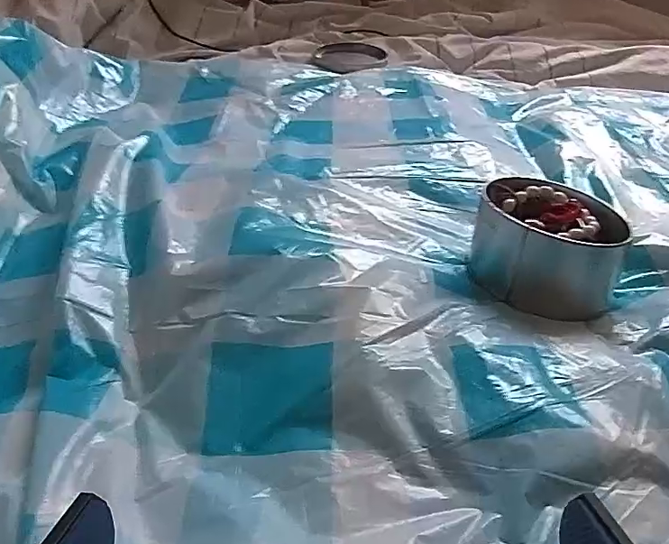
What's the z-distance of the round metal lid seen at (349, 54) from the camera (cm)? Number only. 73.3
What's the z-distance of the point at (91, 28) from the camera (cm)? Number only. 66.2
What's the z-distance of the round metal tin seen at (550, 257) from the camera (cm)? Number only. 29.1
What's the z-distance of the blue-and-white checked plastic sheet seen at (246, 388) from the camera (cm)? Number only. 24.1
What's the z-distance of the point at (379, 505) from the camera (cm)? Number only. 19.3
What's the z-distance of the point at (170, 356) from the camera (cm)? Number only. 25.9
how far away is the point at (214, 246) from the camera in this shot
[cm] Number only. 30.4
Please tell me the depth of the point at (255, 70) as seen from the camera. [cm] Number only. 62.3
